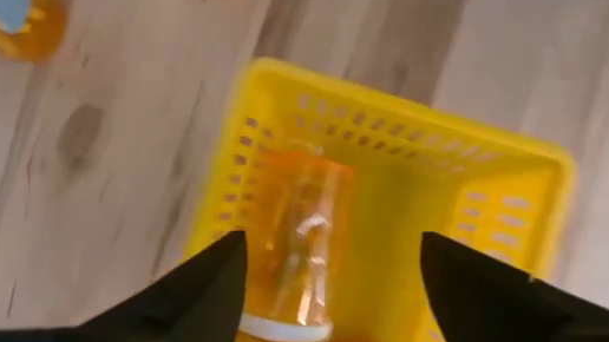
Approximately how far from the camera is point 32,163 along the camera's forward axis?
179mm

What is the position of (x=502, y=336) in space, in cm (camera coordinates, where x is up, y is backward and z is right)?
(-3.0, -6.9, 3.6)

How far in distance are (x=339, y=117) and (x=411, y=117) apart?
0.030 m

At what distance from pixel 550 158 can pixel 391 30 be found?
94 millimetres

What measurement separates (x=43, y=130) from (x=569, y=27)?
0.835ft

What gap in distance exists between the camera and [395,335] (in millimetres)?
176

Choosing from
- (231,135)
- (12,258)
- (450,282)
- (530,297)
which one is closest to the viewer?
(530,297)

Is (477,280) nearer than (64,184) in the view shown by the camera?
Yes

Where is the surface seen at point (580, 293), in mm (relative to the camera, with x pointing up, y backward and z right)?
(-58, -180, 131)

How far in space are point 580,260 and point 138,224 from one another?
8.26 inches

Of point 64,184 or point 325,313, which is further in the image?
point 64,184

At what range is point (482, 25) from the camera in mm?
183

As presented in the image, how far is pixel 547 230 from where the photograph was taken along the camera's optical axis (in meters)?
0.124

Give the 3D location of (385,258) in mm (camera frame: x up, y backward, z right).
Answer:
(-41, -178, 38)

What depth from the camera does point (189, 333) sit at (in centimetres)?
6.5

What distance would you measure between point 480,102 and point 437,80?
0.023 metres

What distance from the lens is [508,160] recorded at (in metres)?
0.135

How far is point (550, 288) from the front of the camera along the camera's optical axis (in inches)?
2.76

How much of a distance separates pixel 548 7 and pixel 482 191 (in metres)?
0.099

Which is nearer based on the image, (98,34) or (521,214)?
(521,214)

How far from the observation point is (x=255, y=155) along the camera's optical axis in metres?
0.150

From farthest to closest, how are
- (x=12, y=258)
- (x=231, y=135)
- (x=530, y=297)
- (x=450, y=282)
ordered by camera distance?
(x=12, y=258)
(x=231, y=135)
(x=450, y=282)
(x=530, y=297)

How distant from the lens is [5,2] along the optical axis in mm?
145
